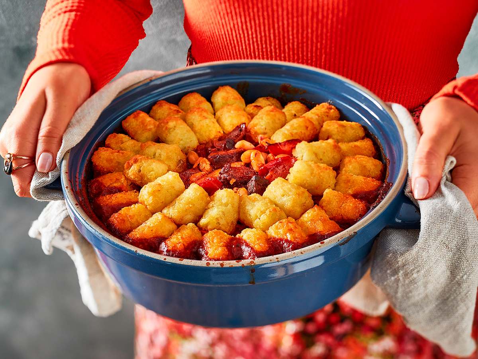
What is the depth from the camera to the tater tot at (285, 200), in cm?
51.4
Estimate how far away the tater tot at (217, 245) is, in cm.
47.9
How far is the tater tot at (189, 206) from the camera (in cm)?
51.5
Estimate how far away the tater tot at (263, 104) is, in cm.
62.0
